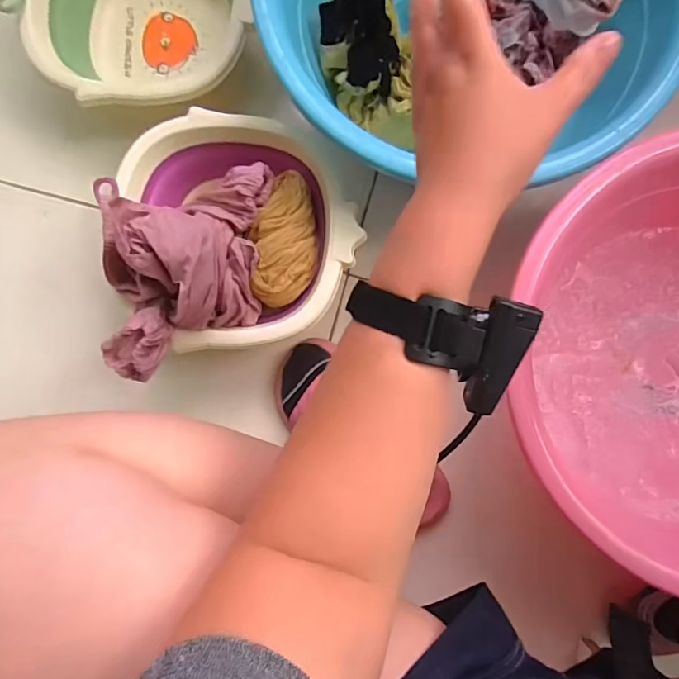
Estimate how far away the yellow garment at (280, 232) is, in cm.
55.3
